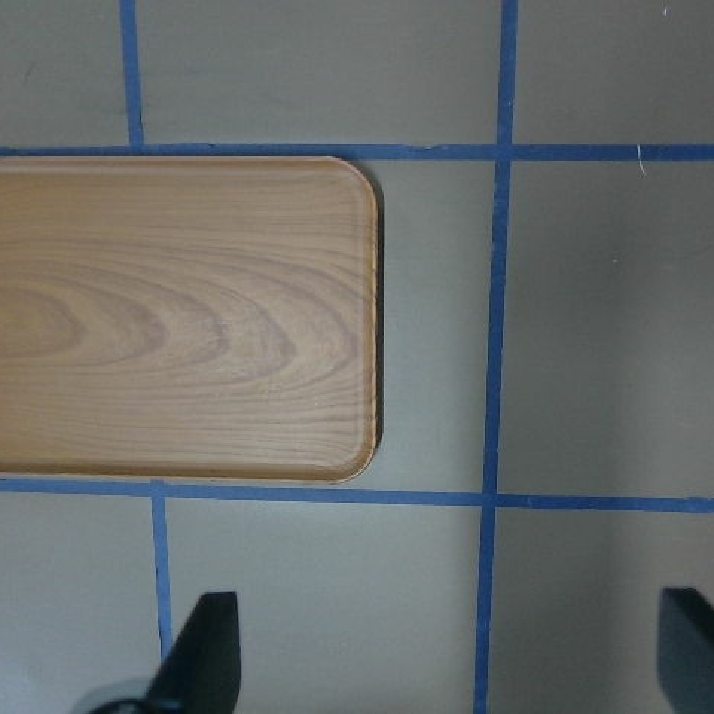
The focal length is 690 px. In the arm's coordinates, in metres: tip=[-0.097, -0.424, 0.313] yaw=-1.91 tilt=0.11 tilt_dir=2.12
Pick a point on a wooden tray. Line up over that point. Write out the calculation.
Wooden tray: at (150, 316)
Going straight down, the gripper lands at: (439, 356)
Gap right in the picture ≈ -0.201 m
Gap up in the picture ≈ 0.029 m
Picture right, in the arm's axes = (cos(yaw), sin(yaw)) = (cos(-1.91), sin(-1.91)) = (-0.333, -0.943)
Picture up, in the arm's axes = (-sin(yaw), cos(yaw)) = (0.943, -0.333)
Move = gap right × picture right + gap up × picture up = -0.201 × (-0.333, -0.943) + 0.029 × (0.943, -0.333) = (0.094, 0.180) m
Target = tip + move = (-0.097, -0.424) + (0.094, 0.180) = (-0.003, -0.244) m
Length of the move = √(0.094² + 0.180²) = 0.203 m
Lined up before the move (within 0.02 m)? 0.203 ≥ 0.02, so no
